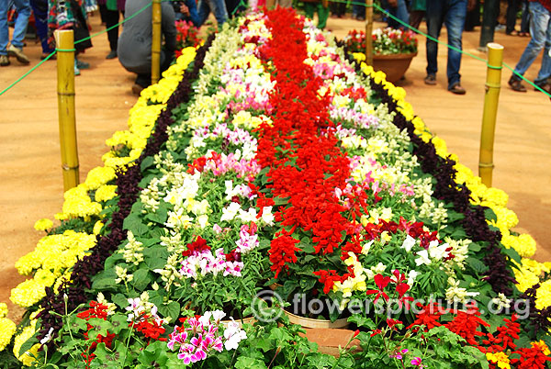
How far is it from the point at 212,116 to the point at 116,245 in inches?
72.4

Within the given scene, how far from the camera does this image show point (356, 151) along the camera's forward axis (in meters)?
4.16

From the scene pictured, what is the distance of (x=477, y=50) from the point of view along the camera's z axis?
1213 centimetres

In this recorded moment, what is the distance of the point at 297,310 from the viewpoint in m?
2.75

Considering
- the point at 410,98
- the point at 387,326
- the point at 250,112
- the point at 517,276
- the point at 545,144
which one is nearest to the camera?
the point at 387,326

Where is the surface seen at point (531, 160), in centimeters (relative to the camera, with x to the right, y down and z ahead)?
(257, -24, 611)

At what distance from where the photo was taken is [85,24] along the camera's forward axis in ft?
29.6

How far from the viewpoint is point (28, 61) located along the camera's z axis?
9148 millimetres

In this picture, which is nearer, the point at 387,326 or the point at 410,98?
the point at 387,326

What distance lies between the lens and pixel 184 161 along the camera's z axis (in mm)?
4109

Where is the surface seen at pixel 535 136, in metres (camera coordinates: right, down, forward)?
(2.94, -0.54, 6.86)

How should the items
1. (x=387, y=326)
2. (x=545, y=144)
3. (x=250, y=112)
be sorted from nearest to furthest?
(x=387, y=326) → (x=250, y=112) → (x=545, y=144)

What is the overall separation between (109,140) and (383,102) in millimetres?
2372

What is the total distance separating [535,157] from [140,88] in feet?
15.6

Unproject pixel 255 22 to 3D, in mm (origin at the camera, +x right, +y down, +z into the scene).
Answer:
(-280, -2296, 8609)

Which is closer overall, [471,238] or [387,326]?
[387,326]

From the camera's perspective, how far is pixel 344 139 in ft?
14.0

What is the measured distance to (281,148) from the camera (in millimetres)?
4016

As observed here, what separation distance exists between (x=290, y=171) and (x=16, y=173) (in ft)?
10.2

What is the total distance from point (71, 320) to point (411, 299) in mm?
1326

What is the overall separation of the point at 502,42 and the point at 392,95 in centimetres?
840

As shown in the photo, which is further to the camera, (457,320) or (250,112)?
(250,112)

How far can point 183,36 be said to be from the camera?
318 inches
